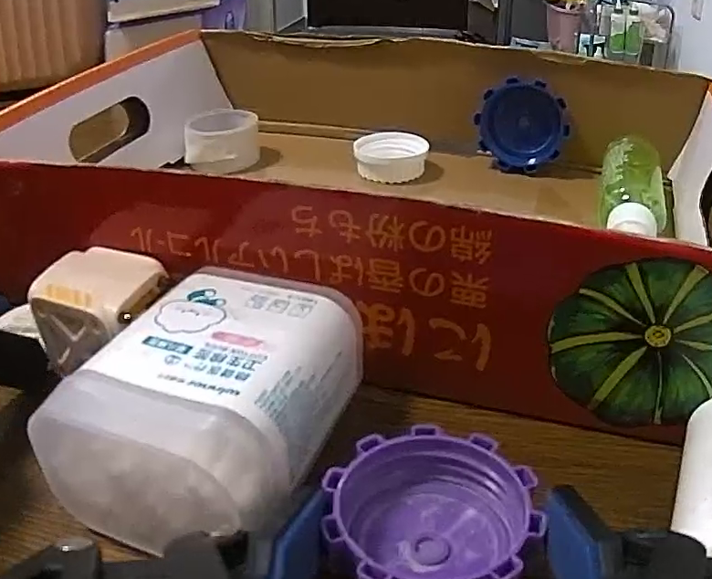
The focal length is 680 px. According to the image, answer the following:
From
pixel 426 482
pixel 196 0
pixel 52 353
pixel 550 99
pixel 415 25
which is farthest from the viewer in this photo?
pixel 415 25

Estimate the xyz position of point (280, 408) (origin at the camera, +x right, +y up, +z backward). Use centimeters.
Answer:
(-1.8, -2.7, -15.5)

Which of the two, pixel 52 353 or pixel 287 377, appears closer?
pixel 287 377

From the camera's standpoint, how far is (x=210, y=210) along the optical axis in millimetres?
205

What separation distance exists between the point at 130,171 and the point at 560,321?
14.1cm

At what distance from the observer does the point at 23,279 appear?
0.263 meters

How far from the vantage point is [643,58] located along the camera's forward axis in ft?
5.907

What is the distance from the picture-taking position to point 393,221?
0.184m

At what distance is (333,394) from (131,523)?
64 millimetres

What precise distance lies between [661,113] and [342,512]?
30.2 centimetres

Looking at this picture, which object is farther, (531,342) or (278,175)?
(278,175)

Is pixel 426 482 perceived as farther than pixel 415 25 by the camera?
No

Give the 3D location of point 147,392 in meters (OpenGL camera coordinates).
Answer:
(-0.051, -0.024, -0.158)

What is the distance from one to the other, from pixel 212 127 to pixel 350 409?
9.78 inches

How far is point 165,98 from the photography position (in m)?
0.386

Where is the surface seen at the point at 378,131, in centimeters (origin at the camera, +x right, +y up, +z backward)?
(1.3, 9.8, -41.4)

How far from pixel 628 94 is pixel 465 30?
13.591 feet

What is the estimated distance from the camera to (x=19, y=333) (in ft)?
0.742

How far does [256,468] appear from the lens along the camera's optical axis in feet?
0.479

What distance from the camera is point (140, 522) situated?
0.158m

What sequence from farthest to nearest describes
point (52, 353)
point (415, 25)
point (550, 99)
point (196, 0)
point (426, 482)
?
point (415, 25)
point (196, 0)
point (550, 99)
point (52, 353)
point (426, 482)

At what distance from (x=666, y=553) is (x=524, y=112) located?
314 millimetres

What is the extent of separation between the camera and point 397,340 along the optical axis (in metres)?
0.207
